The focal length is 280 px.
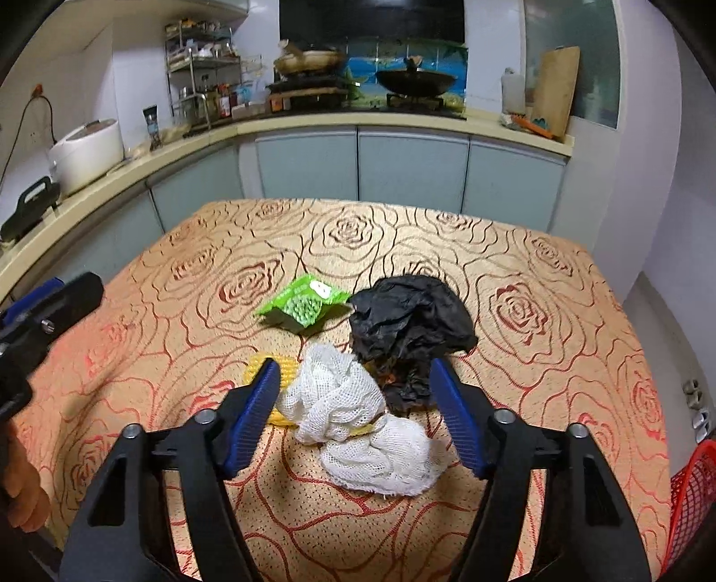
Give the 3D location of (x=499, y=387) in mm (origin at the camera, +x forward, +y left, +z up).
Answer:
(164, -99, -64)

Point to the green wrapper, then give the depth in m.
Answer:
(301, 305), 0.200 m

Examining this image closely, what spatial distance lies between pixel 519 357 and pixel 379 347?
0.419 feet

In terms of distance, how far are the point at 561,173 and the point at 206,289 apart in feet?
3.513

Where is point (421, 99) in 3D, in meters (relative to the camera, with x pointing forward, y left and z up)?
(0.886, -0.263, 0.783)

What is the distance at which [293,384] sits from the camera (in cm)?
12.2

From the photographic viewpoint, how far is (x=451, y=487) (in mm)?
117

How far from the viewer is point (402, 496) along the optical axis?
0.381 feet

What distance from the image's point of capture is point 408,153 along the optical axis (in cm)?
79.4

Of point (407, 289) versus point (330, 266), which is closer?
point (407, 289)

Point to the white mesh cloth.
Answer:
[353, 412]

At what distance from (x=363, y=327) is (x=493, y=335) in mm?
126

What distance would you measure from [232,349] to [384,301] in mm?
130

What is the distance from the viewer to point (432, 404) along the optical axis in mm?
146

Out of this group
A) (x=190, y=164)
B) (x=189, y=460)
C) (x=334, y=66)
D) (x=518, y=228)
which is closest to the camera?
(x=189, y=460)

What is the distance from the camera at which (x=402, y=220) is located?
34.7cm

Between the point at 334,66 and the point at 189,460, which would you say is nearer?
the point at 189,460

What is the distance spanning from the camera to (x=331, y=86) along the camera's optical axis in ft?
2.558

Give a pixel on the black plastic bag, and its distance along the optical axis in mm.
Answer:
[411, 318], 139 mm

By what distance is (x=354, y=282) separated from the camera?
252 millimetres
